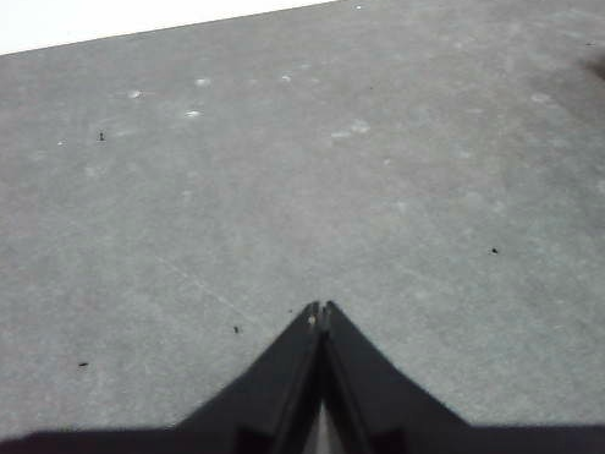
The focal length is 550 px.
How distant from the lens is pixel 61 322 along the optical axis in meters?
0.293

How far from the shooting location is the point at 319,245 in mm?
321

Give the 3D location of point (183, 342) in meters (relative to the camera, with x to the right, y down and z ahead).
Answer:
(-0.057, 0.056, 0.273)

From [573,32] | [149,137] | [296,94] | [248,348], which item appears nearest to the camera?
[248,348]

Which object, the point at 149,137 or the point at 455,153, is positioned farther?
the point at 149,137

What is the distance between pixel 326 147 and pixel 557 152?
161 mm

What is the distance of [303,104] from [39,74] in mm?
308

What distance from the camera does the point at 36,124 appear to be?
0.493m

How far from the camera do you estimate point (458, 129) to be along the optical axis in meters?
0.416

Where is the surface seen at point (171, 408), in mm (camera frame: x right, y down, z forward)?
(-56, 78, 244)

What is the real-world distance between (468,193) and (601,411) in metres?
0.158

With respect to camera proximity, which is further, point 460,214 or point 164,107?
point 164,107

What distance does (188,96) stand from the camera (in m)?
0.513

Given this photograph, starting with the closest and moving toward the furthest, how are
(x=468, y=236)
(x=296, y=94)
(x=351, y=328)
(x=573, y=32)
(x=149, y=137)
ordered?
(x=351, y=328), (x=468, y=236), (x=149, y=137), (x=296, y=94), (x=573, y=32)

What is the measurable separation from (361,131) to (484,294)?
190mm

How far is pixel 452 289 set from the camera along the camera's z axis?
283 millimetres

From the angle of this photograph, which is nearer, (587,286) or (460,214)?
(587,286)

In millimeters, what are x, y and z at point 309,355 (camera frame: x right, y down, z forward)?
(1, 25, 107)

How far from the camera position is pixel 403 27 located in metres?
0.612

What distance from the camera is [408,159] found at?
387 millimetres

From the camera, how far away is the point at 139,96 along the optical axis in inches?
20.61

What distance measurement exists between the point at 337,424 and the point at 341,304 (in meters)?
0.181

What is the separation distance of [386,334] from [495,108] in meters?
0.253
